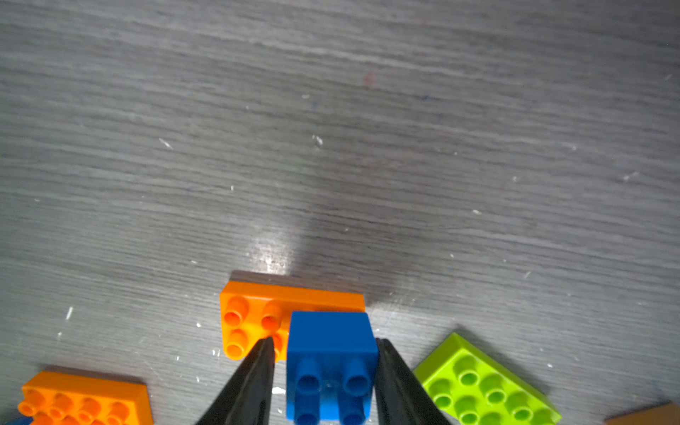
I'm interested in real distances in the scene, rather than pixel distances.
The Euclidean distance from the spot at (528,353) to the spot at (302,283) measures 11.0cm.
Along the camera's viewing axis, the spot at (464,207) is 9.4cm out.
In camera coordinates, the spot at (330,195) has a depth of 9.6cm.
